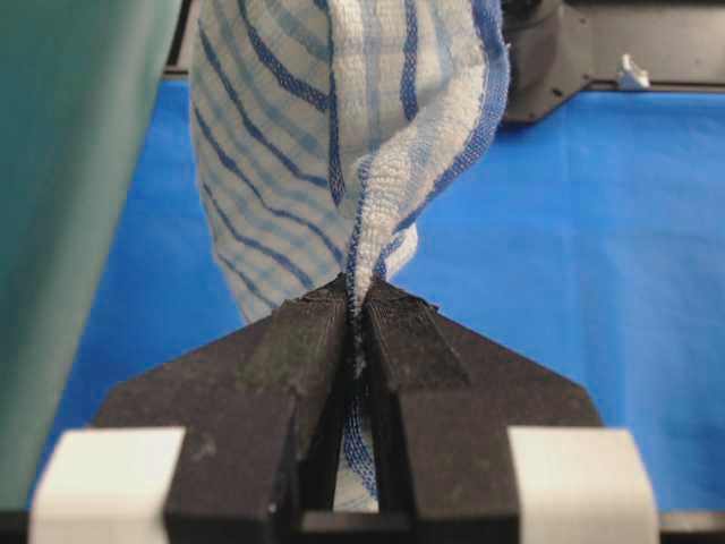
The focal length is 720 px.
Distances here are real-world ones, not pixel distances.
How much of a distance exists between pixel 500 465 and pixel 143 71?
28.73 inches

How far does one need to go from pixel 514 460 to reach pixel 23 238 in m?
0.557

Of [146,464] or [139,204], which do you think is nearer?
[146,464]

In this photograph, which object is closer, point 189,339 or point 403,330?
point 403,330

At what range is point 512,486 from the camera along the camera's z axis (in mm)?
78

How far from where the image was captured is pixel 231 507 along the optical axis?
0.077 meters

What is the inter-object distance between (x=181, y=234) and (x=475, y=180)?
286 mm

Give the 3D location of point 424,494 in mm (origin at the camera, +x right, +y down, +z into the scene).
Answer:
(8, 25, 78)

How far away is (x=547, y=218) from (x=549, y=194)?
0.095 feet

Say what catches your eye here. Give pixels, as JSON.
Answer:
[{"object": "cloth", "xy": [340, 136]}]

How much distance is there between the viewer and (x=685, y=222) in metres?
0.654

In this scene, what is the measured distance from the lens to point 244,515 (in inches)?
3.01

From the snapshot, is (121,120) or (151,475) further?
(121,120)

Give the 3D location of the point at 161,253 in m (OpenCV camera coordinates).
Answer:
(-0.177, -0.013, 0.676)

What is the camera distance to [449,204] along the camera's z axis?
0.684 m

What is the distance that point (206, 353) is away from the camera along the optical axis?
0.108 metres

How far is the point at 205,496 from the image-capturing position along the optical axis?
7.7cm

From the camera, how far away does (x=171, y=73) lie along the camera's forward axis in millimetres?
793
